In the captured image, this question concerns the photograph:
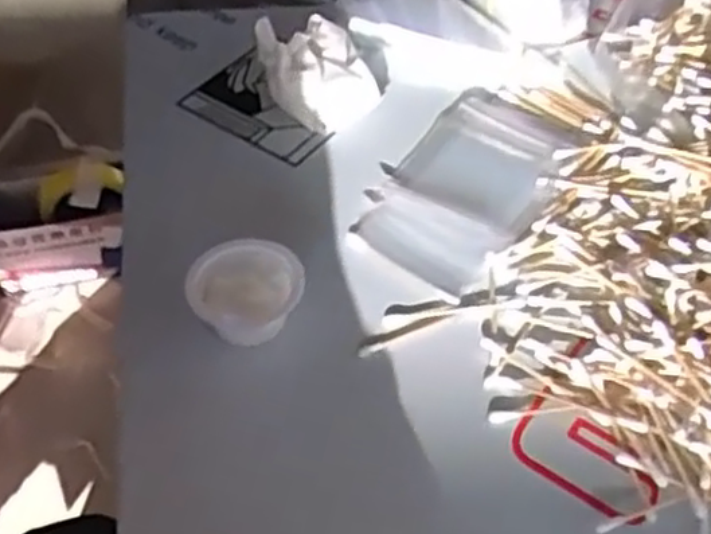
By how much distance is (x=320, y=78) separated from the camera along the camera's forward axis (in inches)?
21.77

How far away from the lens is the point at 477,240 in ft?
1.599

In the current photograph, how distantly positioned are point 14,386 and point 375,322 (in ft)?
2.103

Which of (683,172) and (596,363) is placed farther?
(683,172)

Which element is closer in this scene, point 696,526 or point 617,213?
point 696,526

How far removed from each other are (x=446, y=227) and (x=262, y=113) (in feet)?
0.470

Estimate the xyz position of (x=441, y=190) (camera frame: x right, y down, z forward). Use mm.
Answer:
(49, -43, 519)

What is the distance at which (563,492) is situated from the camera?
402 millimetres

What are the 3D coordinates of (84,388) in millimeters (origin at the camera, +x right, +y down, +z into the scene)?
(-281, 126, 969)

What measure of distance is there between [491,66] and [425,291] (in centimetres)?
18.7

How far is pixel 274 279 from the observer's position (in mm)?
444

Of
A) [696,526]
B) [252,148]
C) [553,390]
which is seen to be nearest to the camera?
[696,526]

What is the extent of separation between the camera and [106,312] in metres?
1.040

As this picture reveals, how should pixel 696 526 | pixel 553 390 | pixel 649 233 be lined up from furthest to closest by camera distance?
pixel 649 233 → pixel 553 390 → pixel 696 526

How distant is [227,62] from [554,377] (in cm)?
29.8

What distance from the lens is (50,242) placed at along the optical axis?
3.309ft

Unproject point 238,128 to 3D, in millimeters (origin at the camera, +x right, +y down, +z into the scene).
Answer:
(-69, -82, 552)

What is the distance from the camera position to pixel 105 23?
1.400 metres

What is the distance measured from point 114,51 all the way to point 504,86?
907 mm

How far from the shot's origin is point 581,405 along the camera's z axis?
422 millimetres

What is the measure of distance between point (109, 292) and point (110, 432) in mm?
190

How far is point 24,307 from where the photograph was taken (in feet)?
3.402

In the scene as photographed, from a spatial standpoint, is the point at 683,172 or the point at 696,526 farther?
the point at 683,172
